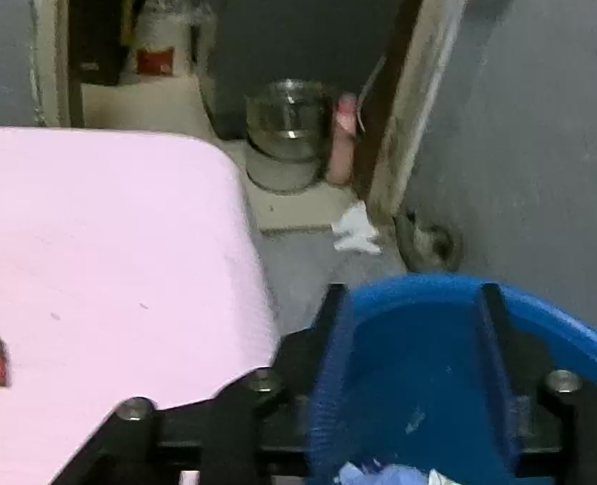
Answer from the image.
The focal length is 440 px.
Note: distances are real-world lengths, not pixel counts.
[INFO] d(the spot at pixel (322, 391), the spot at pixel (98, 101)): 148.8 centimeters
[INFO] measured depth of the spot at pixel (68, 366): 15.4 centimeters
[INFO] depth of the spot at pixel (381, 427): 41.5 centimeters
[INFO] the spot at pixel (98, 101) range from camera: 131.3 centimeters
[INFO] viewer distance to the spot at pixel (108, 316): 17.6 centimeters
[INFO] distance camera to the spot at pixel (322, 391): 8.3 centimeters
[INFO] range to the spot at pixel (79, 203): 22.7 centimeters
